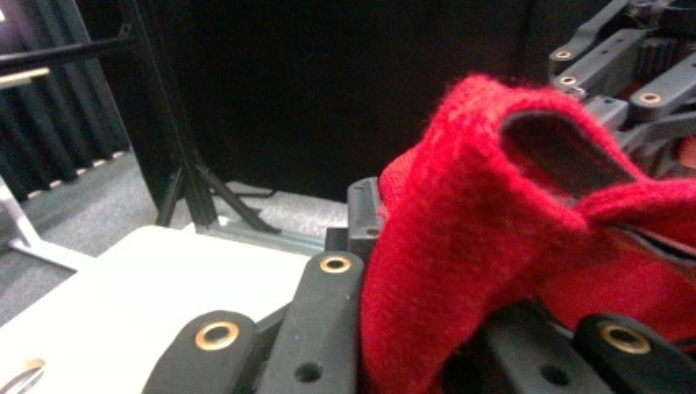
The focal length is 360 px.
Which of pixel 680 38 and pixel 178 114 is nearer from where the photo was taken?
pixel 680 38

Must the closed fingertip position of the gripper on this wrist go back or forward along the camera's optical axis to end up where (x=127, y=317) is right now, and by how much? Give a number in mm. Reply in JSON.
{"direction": "forward", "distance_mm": 298}

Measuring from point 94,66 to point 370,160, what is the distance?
180.3cm

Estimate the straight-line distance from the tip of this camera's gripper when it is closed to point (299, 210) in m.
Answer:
1.571

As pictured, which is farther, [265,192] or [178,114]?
[265,192]

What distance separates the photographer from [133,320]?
40.7 centimetres

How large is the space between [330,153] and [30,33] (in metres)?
1.394

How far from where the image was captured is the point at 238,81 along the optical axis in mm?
1324

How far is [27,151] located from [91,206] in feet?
1.409

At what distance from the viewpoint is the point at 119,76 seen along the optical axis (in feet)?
3.950

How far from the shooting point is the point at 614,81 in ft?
0.486

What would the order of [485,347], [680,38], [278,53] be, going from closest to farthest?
[485,347] → [680,38] → [278,53]

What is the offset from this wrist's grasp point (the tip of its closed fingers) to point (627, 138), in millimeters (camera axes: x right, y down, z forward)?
(83, -27, 3)

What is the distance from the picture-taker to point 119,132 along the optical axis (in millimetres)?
2226

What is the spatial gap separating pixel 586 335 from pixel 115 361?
43.6 centimetres

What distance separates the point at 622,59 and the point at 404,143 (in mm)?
1047

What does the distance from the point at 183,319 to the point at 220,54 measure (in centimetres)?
114.3

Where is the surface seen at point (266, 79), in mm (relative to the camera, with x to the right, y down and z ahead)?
(-291, -423, 1274)

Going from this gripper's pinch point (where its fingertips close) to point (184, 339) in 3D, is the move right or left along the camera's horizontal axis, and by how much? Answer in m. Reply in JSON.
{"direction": "left", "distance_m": 0.037}

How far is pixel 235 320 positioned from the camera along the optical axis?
6.4 cm

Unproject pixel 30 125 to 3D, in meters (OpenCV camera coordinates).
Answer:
(-1.614, -0.367, 1.796)

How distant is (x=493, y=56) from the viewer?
37.33 inches

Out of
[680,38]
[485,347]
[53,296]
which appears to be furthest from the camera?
[53,296]

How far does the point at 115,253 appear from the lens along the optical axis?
1.680ft

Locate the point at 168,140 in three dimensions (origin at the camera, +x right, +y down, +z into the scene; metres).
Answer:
(-0.690, -0.220, 1.362)

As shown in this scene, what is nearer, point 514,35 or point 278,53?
point 514,35

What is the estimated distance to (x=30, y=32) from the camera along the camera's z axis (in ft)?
4.921
